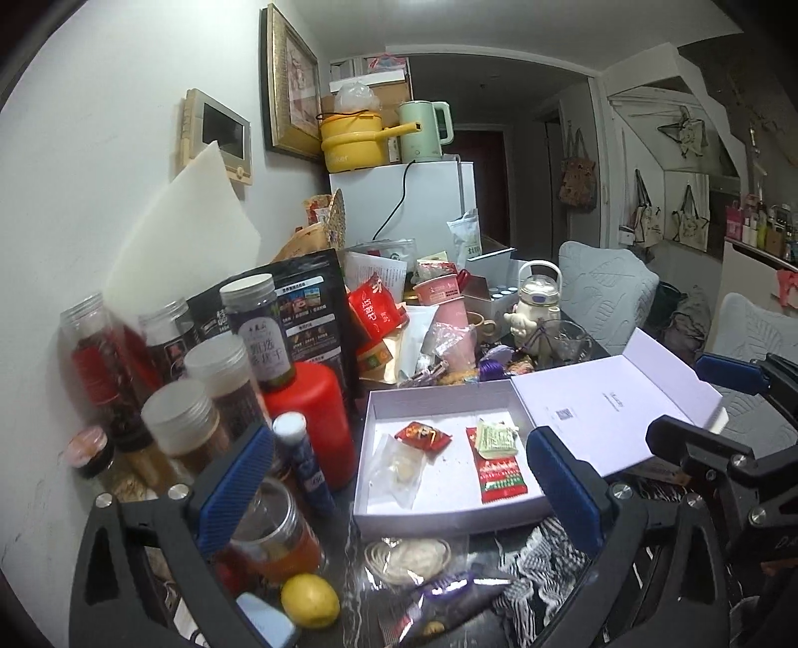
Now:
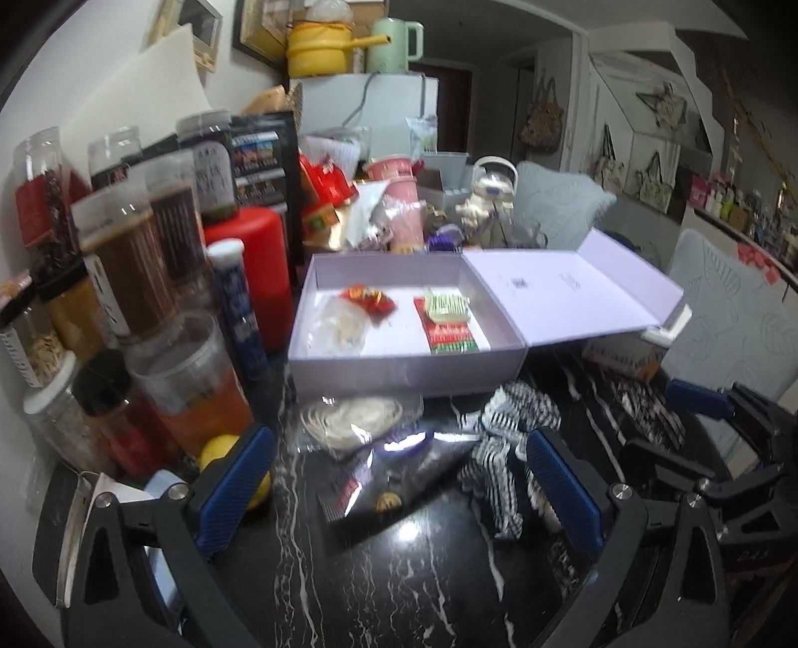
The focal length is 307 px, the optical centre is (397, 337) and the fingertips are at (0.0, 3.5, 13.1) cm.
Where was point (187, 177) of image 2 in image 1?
[245, 371]
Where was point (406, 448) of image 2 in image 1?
[450, 591]
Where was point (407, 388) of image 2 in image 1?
[456, 529]
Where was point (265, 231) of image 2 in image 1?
[323, 396]
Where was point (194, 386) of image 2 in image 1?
[276, 547]
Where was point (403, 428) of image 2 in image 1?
[449, 576]
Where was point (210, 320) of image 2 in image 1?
[285, 494]
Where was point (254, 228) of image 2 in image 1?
[313, 396]
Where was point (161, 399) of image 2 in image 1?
[247, 552]
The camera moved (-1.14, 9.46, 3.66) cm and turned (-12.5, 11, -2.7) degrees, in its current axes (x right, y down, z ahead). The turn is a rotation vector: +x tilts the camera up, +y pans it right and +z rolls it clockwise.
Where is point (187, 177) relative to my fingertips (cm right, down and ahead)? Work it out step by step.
In image 1: (245, 371)
Lens distortion: too large to triangulate
Depth ≈ 16.7 cm
Right of the camera ≈ -15.8 cm
Down from the camera ≈ -12.0 cm
Offset = (right, down, depth) - fingertips = (-15.8, -12.0, 16.7) - (0.0, 3.5, 13.1) = (-15.8, -15.5, 3.6) cm
Between the fingers? no
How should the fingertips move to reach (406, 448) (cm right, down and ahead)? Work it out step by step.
In image 1: (450, 591)
Lens distortion: too large to triangulate
Depth ≈ 20.0 cm
Right of the camera ≈ 0.6 cm
Down from the camera ≈ 7.6 cm
Offset = (right, down, depth) - fingertips = (0.6, 7.6, 20.0) - (0.0, 3.5, 13.1) = (0.6, 4.1, 6.9) cm
Between the fingers? no
